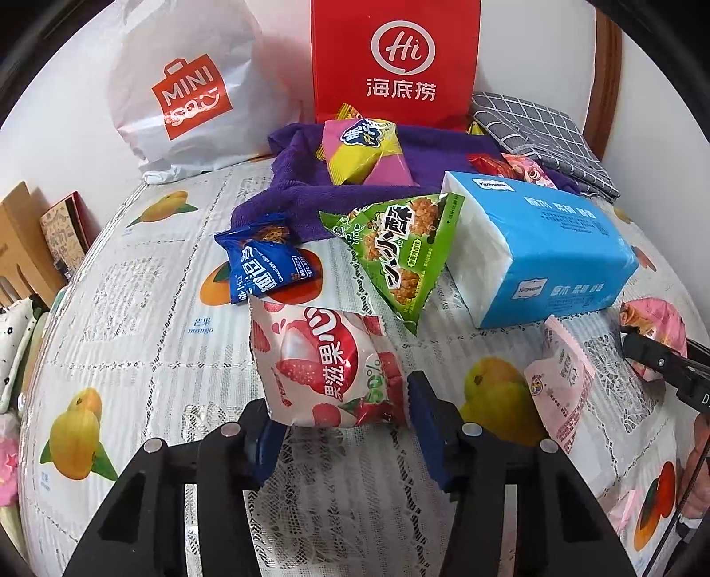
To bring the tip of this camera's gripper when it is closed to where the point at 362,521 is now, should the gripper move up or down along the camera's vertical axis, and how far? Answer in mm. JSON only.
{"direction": "down", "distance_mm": 49}

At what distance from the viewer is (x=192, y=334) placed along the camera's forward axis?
0.461ft

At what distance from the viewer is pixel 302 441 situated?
0.107 meters

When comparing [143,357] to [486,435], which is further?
[143,357]

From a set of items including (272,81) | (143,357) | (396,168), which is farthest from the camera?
(272,81)

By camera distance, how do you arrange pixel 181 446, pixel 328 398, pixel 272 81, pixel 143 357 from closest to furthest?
1. pixel 181 446
2. pixel 328 398
3. pixel 143 357
4. pixel 272 81

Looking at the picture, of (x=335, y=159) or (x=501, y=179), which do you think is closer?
(x=501, y=179)

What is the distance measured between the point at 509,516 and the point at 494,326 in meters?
0.105

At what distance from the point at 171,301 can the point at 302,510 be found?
0.489 ft

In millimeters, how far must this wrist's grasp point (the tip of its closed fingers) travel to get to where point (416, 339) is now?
41

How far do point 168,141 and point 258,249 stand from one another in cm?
25.6

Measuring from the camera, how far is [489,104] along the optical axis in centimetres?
34.1

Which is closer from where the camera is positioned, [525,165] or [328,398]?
[328,398]

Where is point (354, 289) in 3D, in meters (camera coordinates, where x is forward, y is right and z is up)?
(0.164, 0.002, 0.011)

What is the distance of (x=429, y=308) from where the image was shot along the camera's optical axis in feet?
0.511

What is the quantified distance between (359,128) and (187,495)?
0.269 metres

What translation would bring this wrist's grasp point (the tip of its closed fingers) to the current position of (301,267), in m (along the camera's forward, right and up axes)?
(0.030, -0.029, 0.059)

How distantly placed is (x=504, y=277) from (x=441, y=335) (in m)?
0.048

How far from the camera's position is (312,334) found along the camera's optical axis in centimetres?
11.3

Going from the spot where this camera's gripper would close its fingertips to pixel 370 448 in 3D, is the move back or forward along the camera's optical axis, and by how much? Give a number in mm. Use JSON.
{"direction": "back", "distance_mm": 25}

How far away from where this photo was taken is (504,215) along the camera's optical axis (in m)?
0.121

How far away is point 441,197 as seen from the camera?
12.0 centimetres

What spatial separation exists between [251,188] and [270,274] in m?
0.150

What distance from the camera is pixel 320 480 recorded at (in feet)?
0.315

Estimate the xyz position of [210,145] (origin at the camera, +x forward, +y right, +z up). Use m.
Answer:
(0.266, -0.177, 0.205)

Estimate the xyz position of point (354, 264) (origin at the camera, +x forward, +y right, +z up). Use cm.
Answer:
(17.8, 0.3, 2.9)

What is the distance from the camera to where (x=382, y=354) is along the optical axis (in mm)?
120
